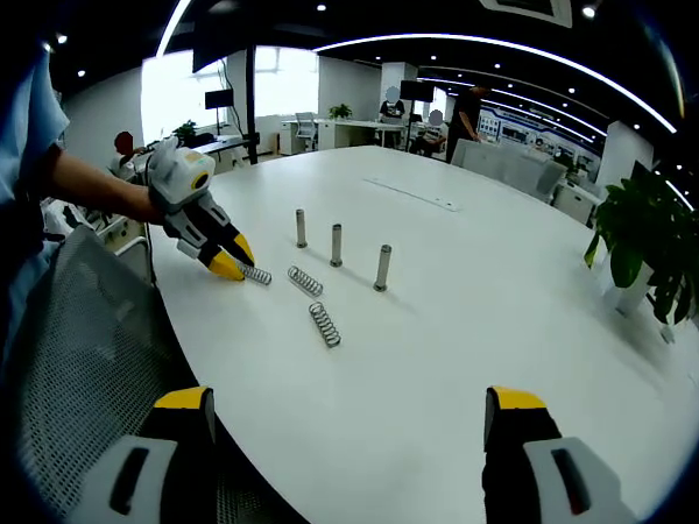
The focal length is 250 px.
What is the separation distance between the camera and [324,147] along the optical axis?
376.5 centimetres

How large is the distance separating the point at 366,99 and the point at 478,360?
261.75 inches

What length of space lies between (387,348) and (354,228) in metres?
0.247

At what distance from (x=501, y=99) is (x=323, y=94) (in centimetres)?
457.8

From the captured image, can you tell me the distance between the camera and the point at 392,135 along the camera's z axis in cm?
373.4

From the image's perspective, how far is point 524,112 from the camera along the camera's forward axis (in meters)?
4.235

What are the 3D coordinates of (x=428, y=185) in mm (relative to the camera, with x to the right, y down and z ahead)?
(235, -232, 690)

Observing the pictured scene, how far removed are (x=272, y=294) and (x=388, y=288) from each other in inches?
5.62

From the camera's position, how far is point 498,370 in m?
0.200

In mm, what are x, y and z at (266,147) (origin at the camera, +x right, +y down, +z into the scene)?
(-1693, -2367, 4449)

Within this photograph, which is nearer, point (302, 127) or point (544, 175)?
point (544, 175)

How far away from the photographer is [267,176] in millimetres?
704

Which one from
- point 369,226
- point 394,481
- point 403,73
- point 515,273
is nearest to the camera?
point 394,481

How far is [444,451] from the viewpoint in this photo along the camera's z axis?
0.140 metres

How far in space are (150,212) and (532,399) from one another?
1.269ft

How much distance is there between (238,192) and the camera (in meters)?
0.587

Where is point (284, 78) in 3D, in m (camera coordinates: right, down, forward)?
(-1.298, -3.733, 3.832)

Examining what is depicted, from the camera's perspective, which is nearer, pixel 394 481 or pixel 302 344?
pixel 394 481

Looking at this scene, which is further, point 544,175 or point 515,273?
point 544,175

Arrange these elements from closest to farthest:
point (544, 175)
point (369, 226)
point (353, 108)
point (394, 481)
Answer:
1. point (394, 481)
2. point (369, 226)
3. point (544, 175)
4. point (353, 108)

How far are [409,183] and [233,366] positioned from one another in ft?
2.156

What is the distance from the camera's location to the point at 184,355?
7.81 inches

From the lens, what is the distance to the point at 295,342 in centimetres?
22.7
